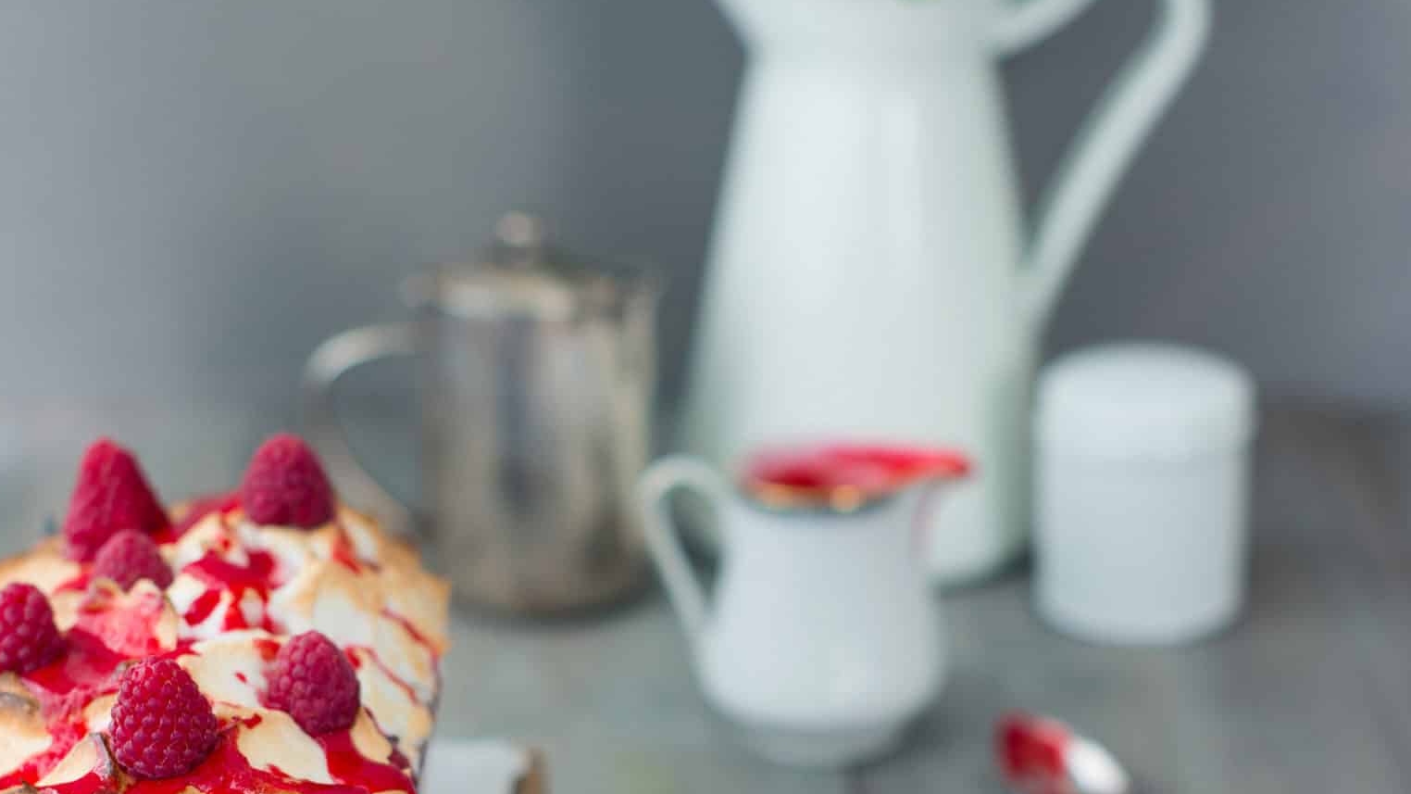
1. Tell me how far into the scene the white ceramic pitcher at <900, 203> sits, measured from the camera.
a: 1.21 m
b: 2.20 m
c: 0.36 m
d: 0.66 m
a: 1.21 m
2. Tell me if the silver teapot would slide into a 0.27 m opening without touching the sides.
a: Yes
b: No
a: Yes
